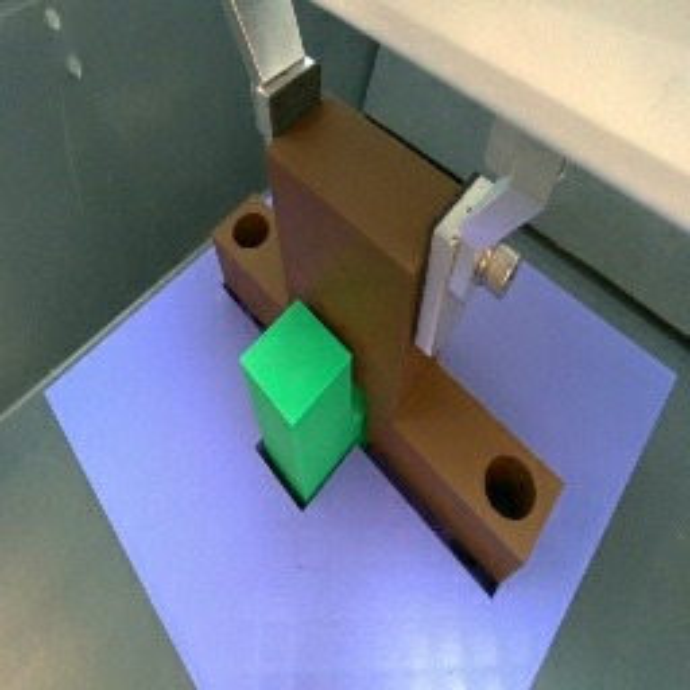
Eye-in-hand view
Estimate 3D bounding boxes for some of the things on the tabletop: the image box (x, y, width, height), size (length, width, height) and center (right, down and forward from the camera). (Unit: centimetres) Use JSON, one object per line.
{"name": "green block", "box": [240, 302, 127, 202], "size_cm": [3.6, 3.3, 5.3], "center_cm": [-1.6, 2.0, 17.7]}

